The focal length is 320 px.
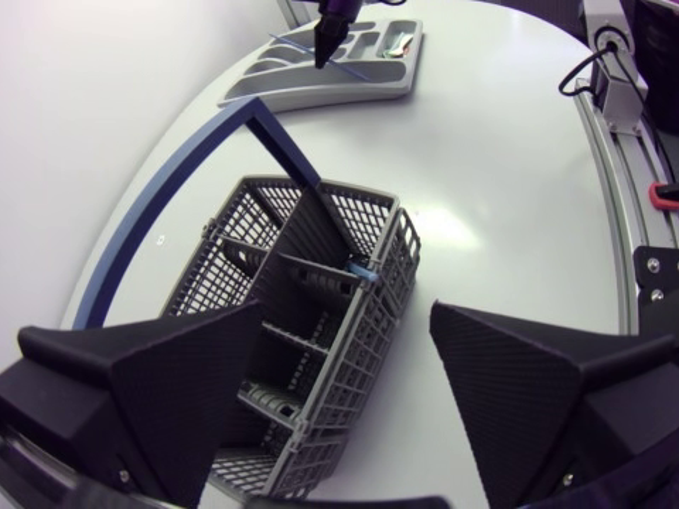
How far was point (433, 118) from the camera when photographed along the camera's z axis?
15.75 inches

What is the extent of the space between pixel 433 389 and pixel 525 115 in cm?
36.1

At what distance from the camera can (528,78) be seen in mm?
383

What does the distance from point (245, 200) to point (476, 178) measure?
24.8 cm

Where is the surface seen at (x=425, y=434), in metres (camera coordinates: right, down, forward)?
(0.070, 0.151, 0.230)

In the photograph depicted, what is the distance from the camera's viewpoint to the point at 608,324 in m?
0.210

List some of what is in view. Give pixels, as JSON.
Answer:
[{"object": "basket", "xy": [374, 226]}]

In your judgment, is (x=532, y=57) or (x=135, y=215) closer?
(x=135, y=215)

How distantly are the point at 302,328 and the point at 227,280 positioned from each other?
0.081 meters

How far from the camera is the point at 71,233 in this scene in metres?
0.521

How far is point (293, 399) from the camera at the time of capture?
0.740 ft

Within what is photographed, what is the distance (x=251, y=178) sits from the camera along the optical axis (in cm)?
26.8

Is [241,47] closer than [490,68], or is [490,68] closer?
[490,68]

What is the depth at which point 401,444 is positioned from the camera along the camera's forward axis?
9.16 inches

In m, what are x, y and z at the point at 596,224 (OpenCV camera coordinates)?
(0.267, -0.026, 0.255)

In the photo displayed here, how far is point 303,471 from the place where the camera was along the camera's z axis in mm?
176

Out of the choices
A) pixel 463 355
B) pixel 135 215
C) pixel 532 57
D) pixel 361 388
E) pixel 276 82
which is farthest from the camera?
pixel 276 82

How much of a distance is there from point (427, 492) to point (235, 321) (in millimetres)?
235
